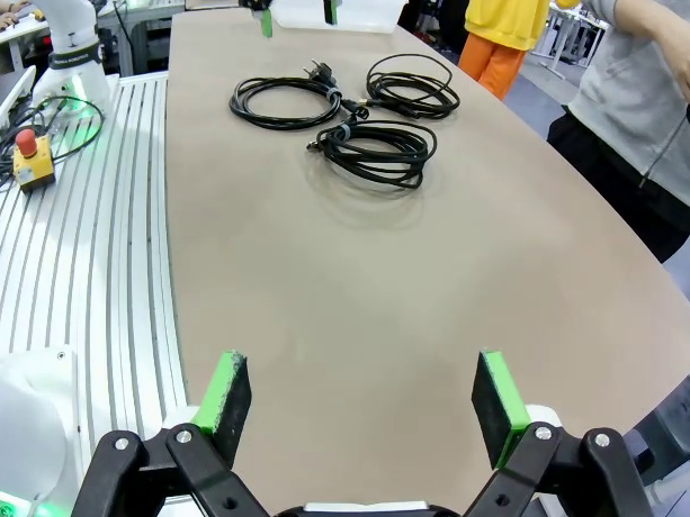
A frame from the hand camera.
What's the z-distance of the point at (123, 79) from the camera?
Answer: 90.7 centimetres.
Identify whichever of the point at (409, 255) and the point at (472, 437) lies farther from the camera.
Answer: The point at (409, 255).
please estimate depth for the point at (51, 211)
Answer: 55.5 centimetres.
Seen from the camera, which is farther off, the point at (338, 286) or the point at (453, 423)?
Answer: The point at (338, 286).
